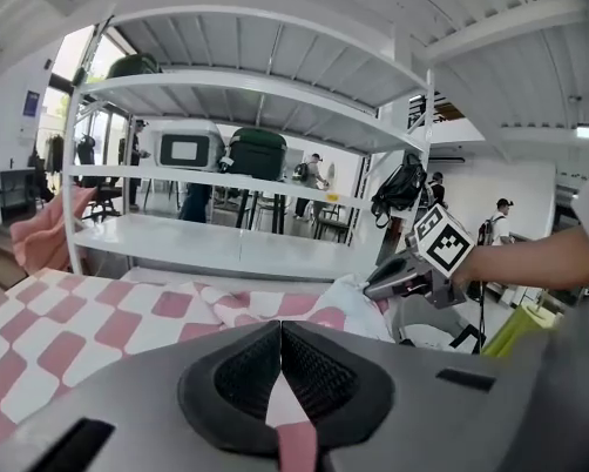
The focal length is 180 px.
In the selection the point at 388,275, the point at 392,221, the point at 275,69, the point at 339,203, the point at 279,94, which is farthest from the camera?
the point at 392,221

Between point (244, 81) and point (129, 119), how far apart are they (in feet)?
3.535

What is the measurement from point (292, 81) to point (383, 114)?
81.1cm

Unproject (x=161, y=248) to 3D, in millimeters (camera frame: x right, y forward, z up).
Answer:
(-659, 741, -64)

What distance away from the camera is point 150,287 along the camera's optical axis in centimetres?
31.8

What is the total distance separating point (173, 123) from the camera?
25.02 inches

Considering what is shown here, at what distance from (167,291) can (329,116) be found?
99.3cm

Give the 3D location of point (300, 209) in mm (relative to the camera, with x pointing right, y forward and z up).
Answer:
(176, 4665, 703)

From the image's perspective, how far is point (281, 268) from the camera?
89.1cm

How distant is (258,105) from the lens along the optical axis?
799 millimetres

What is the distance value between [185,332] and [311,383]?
275 mm

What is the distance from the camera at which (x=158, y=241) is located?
79.9cm

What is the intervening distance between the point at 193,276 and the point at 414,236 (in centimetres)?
152.2

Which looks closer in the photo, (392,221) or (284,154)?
(284,154)

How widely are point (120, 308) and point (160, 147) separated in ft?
2.429

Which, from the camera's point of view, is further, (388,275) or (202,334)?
(388,275)

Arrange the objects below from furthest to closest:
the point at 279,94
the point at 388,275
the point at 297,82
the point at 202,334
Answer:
the point at 297,82, the point at 279,94, the point at 388,275, the point at 202,334

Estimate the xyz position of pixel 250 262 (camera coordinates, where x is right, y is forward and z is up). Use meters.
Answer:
(-0.216, 0.850, -0.132)

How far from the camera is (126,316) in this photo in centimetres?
22.5

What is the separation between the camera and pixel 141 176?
0.585 m

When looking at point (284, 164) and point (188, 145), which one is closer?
point (188, 145)

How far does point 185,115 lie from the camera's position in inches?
37.99

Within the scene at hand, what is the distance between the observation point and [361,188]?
1507 mm
